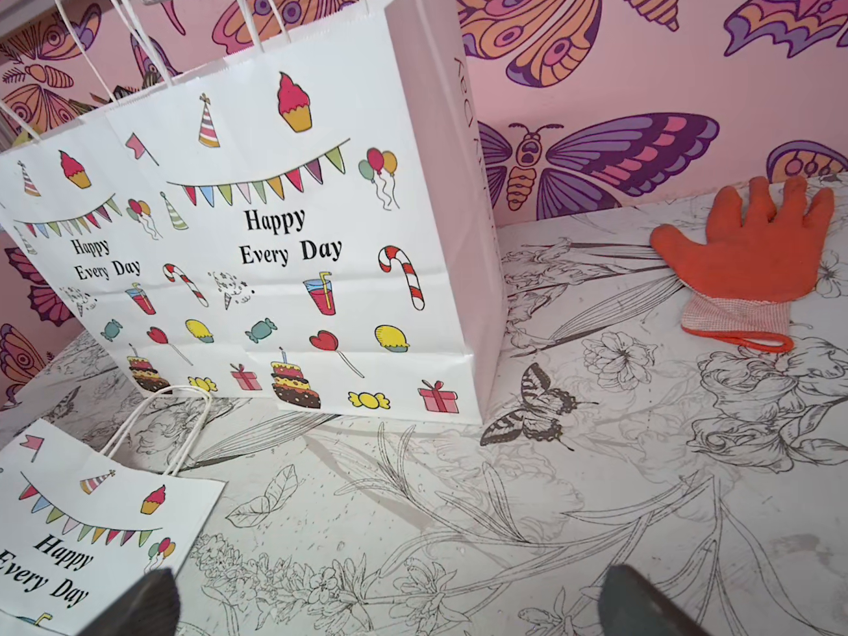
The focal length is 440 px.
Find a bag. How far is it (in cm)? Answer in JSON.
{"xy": [252, 220], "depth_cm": 29.6}
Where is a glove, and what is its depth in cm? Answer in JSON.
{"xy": [750, 272], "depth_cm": 37.1}
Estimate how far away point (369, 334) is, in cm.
33.0
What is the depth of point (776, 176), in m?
0.48
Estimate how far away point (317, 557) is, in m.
0.31
